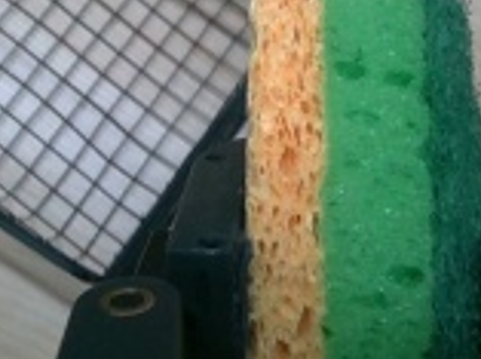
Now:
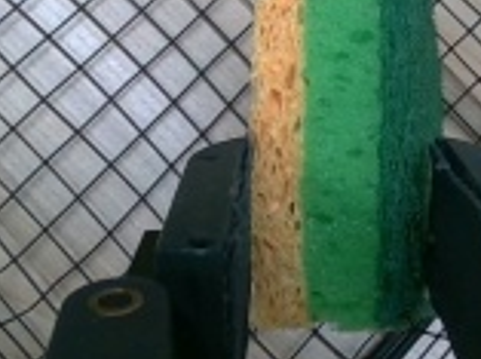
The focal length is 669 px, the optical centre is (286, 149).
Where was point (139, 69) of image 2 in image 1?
[11, 4]
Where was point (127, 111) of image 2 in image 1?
[6, 32]
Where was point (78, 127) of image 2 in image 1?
out of view
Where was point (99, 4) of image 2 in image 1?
out of view
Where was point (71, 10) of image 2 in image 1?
out of view
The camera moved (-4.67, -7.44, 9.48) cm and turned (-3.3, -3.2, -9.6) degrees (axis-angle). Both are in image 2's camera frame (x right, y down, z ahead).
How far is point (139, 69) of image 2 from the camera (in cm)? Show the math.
Match in image 1: (11, 4)
Lens distortion: small
Without the rotation = (11, 4) rotated by (3.3, 3.2, 9.6) degrees = (80, -74)
Disparity in y = -74 - 69 = -143 px
Pixels from centre = -74 - 149 = -223 px
Depth = (focal length × move down - pixels from centre × move ahead) / disparity = (669 × (-7.44) - (-223) × 9.48) / (-143) = (-4977.36 - (-2114.04)) / (-143) = -2863.32 / (-143) = 20.0 cm
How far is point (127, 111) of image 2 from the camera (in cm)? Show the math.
Match in image 1: (6, 32)
Lens distortion: small
Without the rotation = (6, 32) rotated by (3.3, 3.2, 9.6) degrees = (72, -47)
Disparity in y = -47 - 111 = -158 px
Pixels from centre = -47 - 149 = -196 px
Depth = (focal length × move down - pixels from centre × move ahead) / disparity = (669 × (-7.44) - (-196) × 9.48) / (-158) = (-4977.36 - (-1858.08)) / (-158) = -3119.28 / (-158) = 19.7 cm
